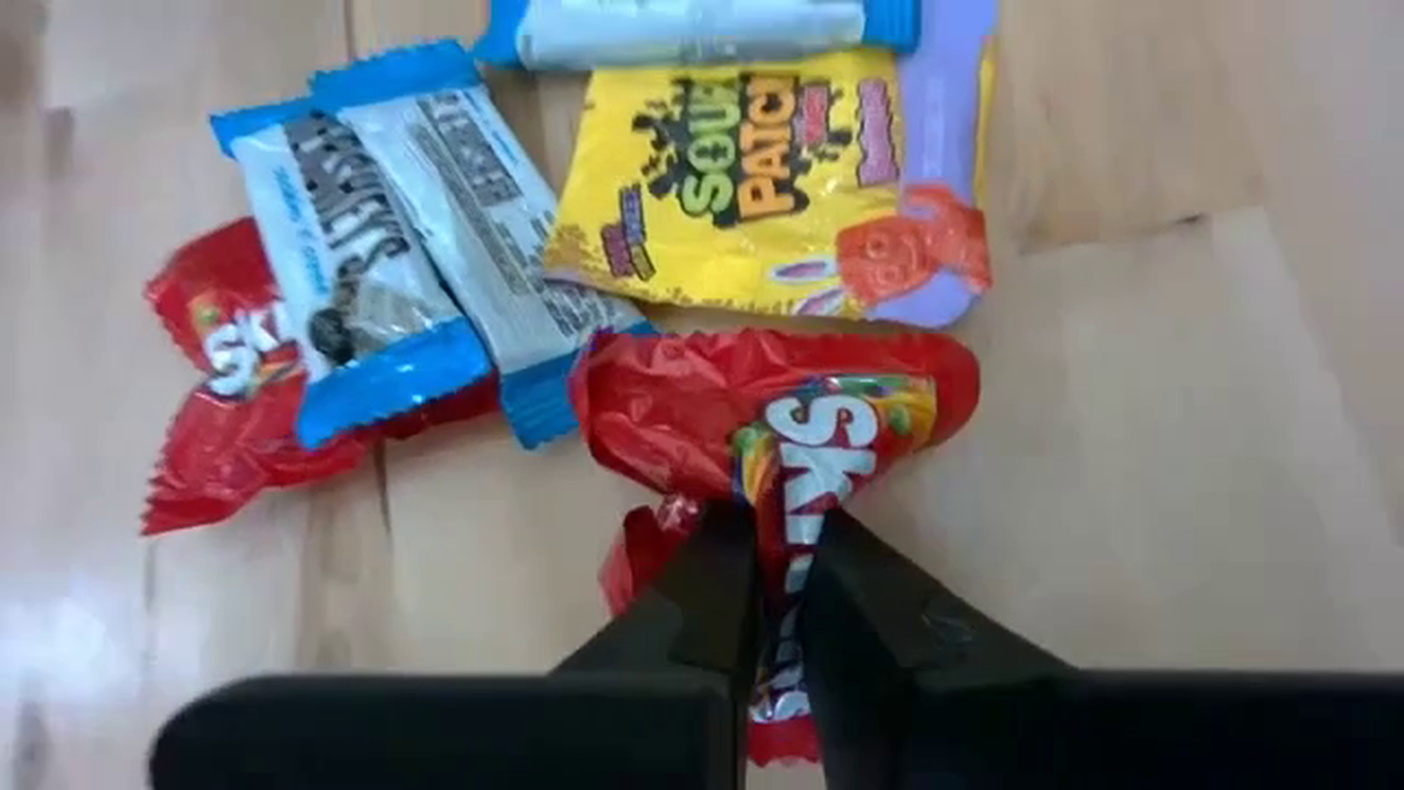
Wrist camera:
(1) If a plate must go to the right of both the red packet at 231,453 and the yellow Sour Patch packet at 733,167 in the image, which one must it go beside, the yellow Sour Patch packet at 733,167 or the red packet at 231,453?
Solution: the yellow Sour Patch packet
(2) If you cut the picture in two and binned the half without the red packet at 231,453, which half, right or left, did you bin?
Solution: right
